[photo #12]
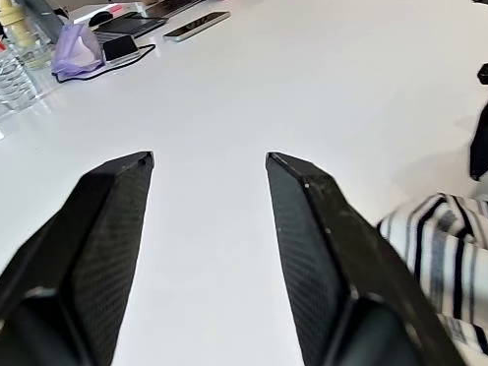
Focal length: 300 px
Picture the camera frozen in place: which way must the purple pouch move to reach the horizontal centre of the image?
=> right
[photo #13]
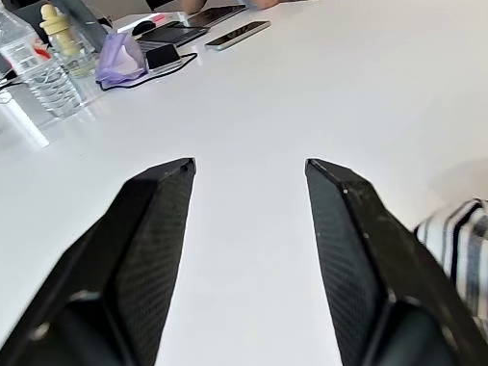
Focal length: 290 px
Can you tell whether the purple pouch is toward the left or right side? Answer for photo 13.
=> left
